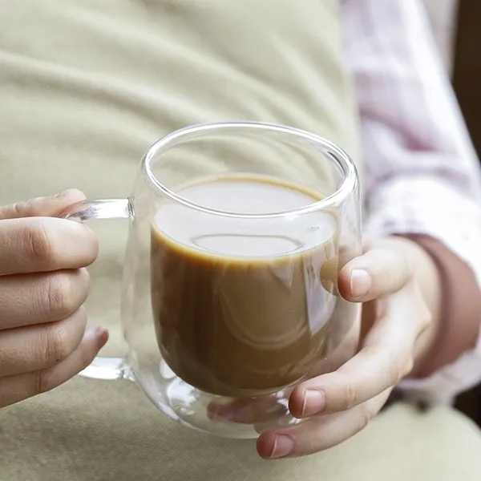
Operator: Say whether pixel 180,321 is located less than 300 millimetres from the camera that shot this.
a) No
b) Yes
Robot: a) No
Operator: Which has the larger depth value, pixel 119,179 or the glass coffee mug @ 234,273?
a) pixel 119,179
b) the glass coffee mug @ 234,273
Robot: a) pixel 119,179
Operator: the depth at pixel 108,309?
a) 453 millimetres
b) 769 millimetres
c) 267 millimetres
d) 1306 millimetres
Robot: a) 453 millimetres
Operator: How far off is pixel 461,349 from whoever took this picture?
a) 268 millimetres
b) 519 millimetres
Robot: b) 519 millimetres
Operator: What's the as-the-crow-flies distance from the glass coffee mug @ 234,273 to pixel 108,309?
a) 179 millimetres
b) 42 millimetres
c) 68 millimetres
d) 110 millimetres
Robot: d) 110 millimetres
Operator: Distance from pixel 461,349 to pixel 180,321?
a) 192 millimetres
b) 412 millimetres
Robot: a) 192 millimetres
